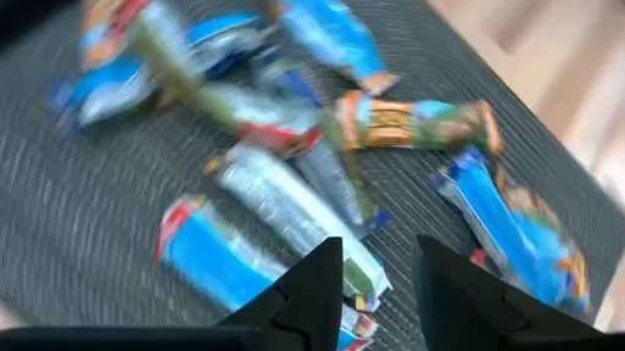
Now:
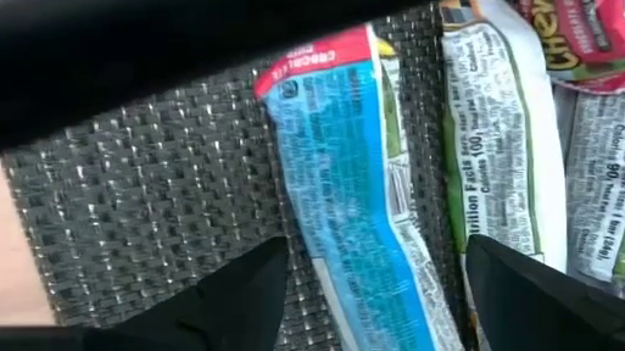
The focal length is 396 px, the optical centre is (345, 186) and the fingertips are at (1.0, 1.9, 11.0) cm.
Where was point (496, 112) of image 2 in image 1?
[266, 192]
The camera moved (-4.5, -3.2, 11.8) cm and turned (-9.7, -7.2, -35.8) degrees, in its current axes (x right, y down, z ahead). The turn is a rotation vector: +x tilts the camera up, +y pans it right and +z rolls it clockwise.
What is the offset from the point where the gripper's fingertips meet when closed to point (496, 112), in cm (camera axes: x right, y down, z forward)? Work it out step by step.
Same point in image 1: (266, 192)
Lens distortion: small
Without the rotation = (266, 192) rotated by (9.7, 7.2, 35.8) degrees = (344, 96)
Disparity in x = 344 - 496 = -152 px
Pixels from centre = 344 - 345 = -1 px
Depth = (focal length · move right - pixels from centre · move ahead) / disparity = (396 · (-4.5) - (-1) · 11.8) / (-152) = (-1782 - (-11.8)) / (-152) = -1770.2 / (-152) = 11.6 cm
Right of the camera = (x - centre x) · depth / focal length = (496 - 345) · 11.6 / 396 = 4.4 cm
Down from the camera = (y - centre y) · depth / focal length = (112 - 186) · 11.6 / 396 = -2.2 cm
Offset = (right, down, depth) - fingertips = (4.4, -2.2, 11.6) - (1.0, 1.9, 11.0) = (3.4, -4.1, 0.6) cm
Would closing now pinch that exact spot? no
